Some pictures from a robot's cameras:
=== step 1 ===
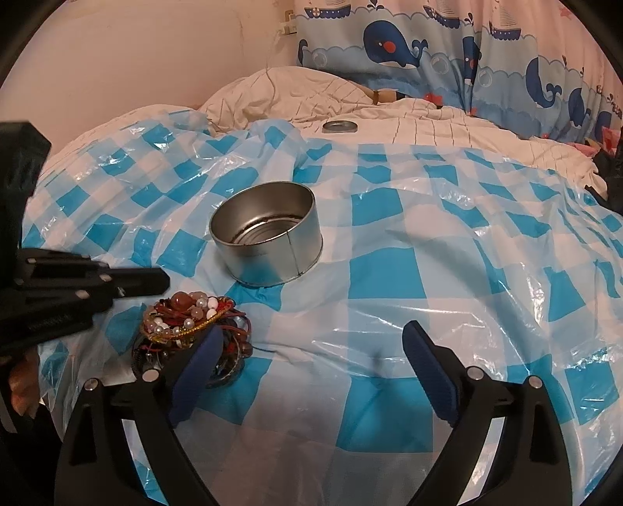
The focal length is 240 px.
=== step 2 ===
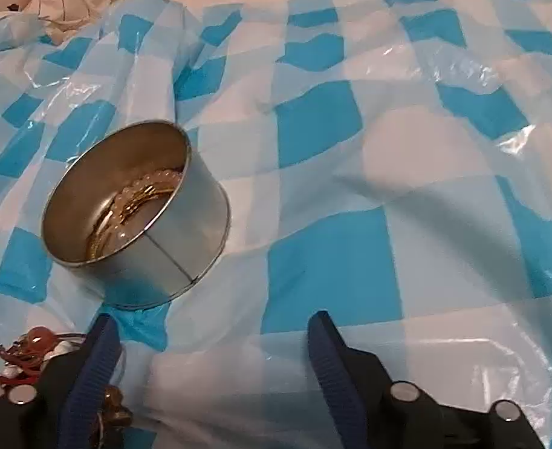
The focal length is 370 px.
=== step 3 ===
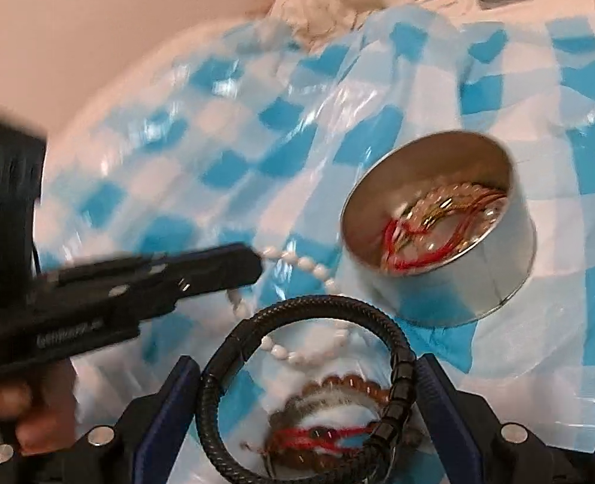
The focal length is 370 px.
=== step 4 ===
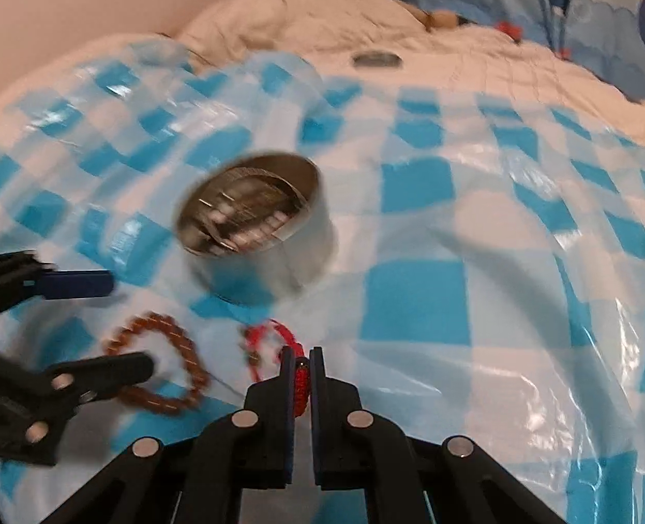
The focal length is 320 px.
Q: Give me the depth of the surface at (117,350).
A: approximately 16.1cm
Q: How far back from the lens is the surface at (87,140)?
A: approximately 30.3cm
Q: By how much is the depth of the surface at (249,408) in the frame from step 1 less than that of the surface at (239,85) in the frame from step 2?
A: 15.2cm
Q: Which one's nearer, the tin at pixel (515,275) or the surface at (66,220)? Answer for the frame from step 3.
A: the tin at pixel (515,275)
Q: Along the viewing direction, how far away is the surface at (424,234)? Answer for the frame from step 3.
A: approximately 20.8cm
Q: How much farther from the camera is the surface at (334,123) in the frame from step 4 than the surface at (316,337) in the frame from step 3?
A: 12.2cm
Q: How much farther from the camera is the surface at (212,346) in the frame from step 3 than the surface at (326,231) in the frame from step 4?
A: 4.3cm
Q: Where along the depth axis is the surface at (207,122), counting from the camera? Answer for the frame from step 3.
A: approximately 41.9cm
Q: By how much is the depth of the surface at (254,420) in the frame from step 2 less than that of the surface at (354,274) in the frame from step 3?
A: 9.7cm
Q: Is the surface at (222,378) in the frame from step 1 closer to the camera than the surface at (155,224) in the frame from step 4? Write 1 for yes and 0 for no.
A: 1
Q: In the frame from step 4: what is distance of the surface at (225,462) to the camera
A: approximately 5.8cm
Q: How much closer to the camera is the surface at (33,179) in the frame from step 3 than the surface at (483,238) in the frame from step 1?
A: 3.0cm
